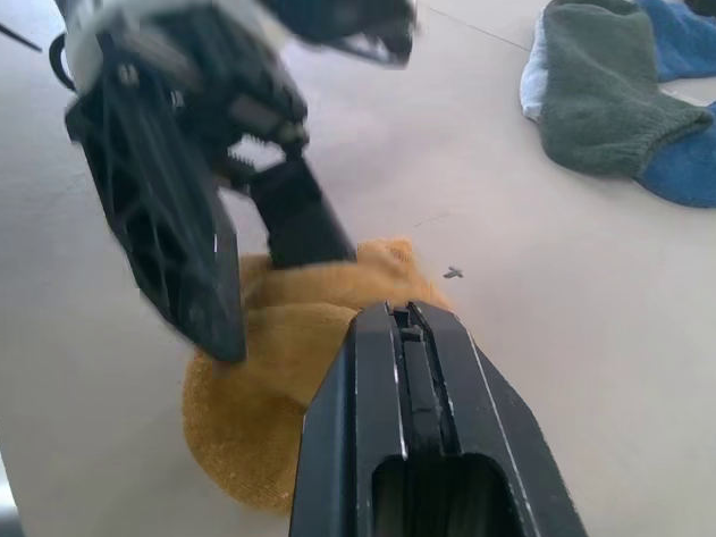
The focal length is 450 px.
Length of the straight line joining the spot at (x=179, y=193) and the spot at (x=13, y=139) in m?
=> 0.245 m
In three-dimensional space, how far apart are the spot at (x=238, y=346) and the spot at (x=204, y=248) in m?
=> 0.023 m
How far does the camera sit from the spot at (x=548, y=72) in m?
=> 0.286 m
which one closer to camera, the spot at (x=179, y=193) or the spot at (x=13, y=139)?
=> the spot at (x=179, y=193)
Can you tell if the spot at (x=204, y=248) is more than 0.25 m away from the camera? Write 1 for yes and 0 for no.
=> 0
